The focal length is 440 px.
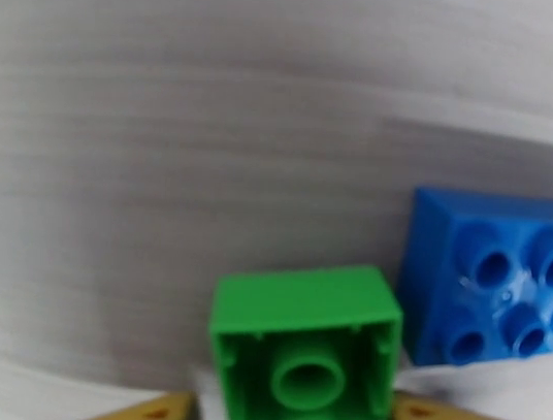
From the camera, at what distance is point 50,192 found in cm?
8.1

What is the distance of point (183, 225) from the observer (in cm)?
8.5

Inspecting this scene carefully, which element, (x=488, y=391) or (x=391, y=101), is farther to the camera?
(x=488, y=391)

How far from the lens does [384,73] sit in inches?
3.00

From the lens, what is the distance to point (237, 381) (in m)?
0.076

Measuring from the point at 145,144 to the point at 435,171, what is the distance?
2.25 inches

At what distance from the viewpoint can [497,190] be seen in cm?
8.5

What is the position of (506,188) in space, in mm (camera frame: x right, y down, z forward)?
(50, -5, 84)

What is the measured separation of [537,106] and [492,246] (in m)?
0.037

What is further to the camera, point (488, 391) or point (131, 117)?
point (488, 391)

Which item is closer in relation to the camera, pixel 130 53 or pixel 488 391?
pixel 130 53

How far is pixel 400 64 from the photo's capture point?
0.076m

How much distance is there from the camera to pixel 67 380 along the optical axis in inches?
3.87

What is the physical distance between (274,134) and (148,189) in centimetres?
2.7

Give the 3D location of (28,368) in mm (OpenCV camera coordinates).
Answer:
(-68, 44, 97)

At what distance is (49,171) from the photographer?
8.0 cm

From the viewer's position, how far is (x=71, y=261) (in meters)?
0.087

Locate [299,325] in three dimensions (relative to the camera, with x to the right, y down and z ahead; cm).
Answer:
(0.4, 1.8, 6.8)

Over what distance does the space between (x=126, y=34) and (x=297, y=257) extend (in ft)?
0.182

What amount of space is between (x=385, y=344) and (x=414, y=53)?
0.175 feet

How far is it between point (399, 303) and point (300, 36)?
2.24 inches
